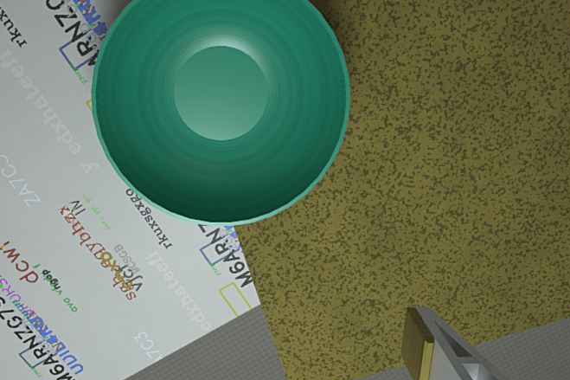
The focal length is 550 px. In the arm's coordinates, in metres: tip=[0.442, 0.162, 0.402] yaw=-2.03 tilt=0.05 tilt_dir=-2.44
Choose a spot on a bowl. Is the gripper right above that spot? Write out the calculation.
Bowl: pixel (220, 105)
Where the gripper would land: (203, 103)
Error right in the image: about 0.013 m
Error up in the image: about -0.002 m
Image right, in the arm's axes = (cos(yaw), sin(yaw)) = (cos(-2.03), sin(-2.03)) = (-0.443, -0.896)
Image up, in the arm's axes = (-sin(yaw), cos(yaw)) = (0.896, -0.443)
Move = error right * image right + error up * image up = 0.013 * (-0.443, -0.896) + (-0.002) * (0.896, -0.443) = (-0.008, -0.011) m
Goal = tip + move = (0.442, 0.162) + (-0.008, -0.011) = (0.434, 0.151) m
Length of the move = sqrt((-0.008)^2 + (-0.011)^2) = 0.014 m
Lined up (within 0.02 m)? 0.014 < 0.02, so yes
